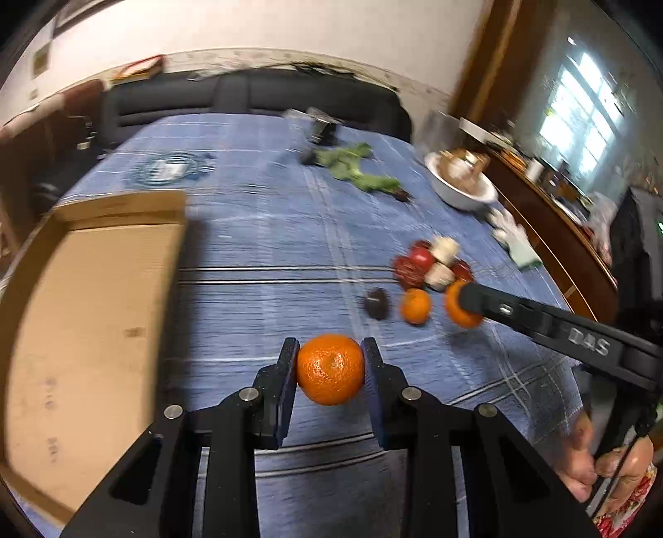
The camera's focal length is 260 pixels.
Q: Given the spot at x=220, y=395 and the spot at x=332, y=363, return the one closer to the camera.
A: spot at x=332, y=363
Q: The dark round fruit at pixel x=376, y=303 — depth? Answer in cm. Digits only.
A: 20.8
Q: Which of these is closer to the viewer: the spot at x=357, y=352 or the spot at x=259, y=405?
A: spot at x=259, y=405
